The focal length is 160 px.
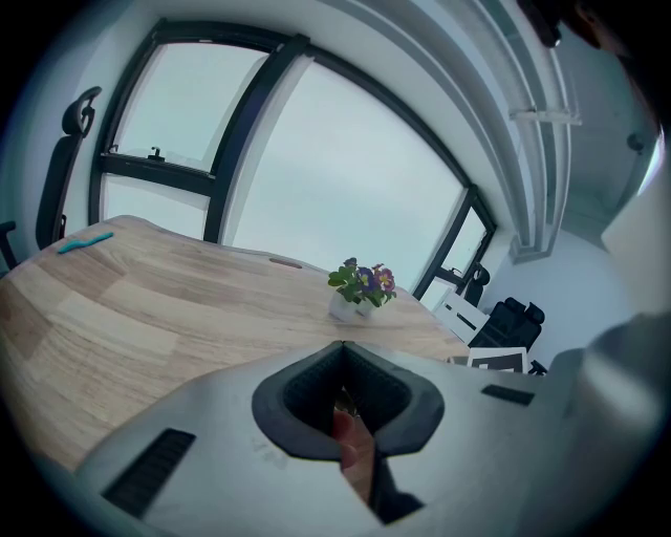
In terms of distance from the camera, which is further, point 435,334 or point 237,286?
point 435,334

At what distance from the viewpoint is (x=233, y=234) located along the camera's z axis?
777 millimetres

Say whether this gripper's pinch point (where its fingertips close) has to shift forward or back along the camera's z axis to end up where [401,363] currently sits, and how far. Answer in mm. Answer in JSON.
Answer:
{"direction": "back", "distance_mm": 40}

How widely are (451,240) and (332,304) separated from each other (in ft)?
4.492

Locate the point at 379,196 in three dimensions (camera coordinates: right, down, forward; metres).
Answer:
(0.262, -0.441, 0.945)

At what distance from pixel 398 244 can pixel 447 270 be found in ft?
2.561

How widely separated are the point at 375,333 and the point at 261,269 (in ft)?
1.221

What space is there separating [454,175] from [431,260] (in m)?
0.778

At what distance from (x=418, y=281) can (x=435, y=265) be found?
8.50 inches

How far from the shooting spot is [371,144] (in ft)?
2.569

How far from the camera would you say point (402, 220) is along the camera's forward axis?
1.079 m

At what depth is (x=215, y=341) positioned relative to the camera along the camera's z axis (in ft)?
0.638

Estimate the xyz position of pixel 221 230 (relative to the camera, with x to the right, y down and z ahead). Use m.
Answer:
(-0.591, -0.180, 0.689)

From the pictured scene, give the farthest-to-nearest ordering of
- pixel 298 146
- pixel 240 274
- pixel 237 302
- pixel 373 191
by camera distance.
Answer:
pixel 373 191, pixel 298 146, pixel 240 274, pixel 237 302

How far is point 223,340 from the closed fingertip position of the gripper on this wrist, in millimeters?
221

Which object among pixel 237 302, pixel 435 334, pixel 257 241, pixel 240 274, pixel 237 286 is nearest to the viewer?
pixel 237 302

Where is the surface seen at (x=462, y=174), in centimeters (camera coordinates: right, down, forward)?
(103.9, -75.8, 100.2)

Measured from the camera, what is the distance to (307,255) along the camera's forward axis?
3.198 feet

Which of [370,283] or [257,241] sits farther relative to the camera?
[257,241]

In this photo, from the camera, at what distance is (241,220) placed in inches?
30.14

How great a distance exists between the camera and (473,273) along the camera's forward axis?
1102mm

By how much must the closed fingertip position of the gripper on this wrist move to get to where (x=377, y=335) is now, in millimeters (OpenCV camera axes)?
(97, 129, 276)

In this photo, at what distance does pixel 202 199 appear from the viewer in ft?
1.960

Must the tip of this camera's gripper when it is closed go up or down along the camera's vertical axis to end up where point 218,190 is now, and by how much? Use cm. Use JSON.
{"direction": "up", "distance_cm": 39.4}

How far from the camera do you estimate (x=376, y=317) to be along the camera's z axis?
1.533ft

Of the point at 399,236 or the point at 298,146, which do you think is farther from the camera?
the point at 399,236

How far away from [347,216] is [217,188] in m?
0.710
